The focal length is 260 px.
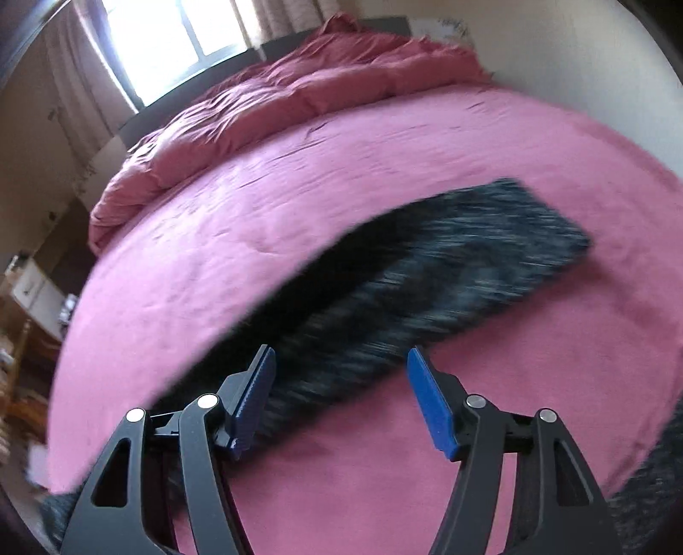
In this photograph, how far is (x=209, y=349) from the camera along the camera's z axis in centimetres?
19.9

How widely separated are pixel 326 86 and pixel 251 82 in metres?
0.504

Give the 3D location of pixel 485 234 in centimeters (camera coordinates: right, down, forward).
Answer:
(13.2, -4.9, 21.4)

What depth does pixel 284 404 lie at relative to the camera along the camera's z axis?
16.8 cm

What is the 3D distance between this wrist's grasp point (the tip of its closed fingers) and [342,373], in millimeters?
48

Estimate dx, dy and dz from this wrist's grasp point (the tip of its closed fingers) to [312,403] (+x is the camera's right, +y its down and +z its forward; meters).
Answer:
(-0.019, 0.041, 0.038)

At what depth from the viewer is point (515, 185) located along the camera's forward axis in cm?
24.5

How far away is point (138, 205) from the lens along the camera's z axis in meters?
0.731

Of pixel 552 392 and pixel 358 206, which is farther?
pixel 358 206

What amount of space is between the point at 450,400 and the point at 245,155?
74.2 centimetres

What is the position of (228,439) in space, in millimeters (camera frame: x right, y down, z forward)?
(-33, 44, 64)

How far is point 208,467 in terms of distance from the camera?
0.159 feet

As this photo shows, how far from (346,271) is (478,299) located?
4.24 inches

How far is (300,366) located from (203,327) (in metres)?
0.136

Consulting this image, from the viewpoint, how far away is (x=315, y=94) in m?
0.712

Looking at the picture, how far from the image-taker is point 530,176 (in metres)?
0.271

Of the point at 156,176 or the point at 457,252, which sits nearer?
the point at 457,252

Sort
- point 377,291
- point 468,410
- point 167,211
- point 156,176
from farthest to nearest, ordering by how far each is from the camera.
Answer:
point 156,176 > point 167,211 > point 377,291 > point 468,410

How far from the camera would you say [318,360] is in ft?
0.593

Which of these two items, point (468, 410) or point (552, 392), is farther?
point (552, 392)

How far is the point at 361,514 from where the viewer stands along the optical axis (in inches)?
4.60

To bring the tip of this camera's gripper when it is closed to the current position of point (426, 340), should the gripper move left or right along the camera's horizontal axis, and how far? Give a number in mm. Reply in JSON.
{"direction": "right", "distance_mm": 59}

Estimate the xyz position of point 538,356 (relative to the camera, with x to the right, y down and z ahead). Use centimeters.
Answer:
(14.1, 4.9, 14.6)

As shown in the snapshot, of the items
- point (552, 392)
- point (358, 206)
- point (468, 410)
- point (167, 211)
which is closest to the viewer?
point (468, 410)

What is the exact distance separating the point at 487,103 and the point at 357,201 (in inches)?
23.89

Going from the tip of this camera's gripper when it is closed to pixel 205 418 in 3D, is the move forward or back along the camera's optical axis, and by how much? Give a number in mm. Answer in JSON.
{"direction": "back", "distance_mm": 62}

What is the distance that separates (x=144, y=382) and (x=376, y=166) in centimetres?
42.3
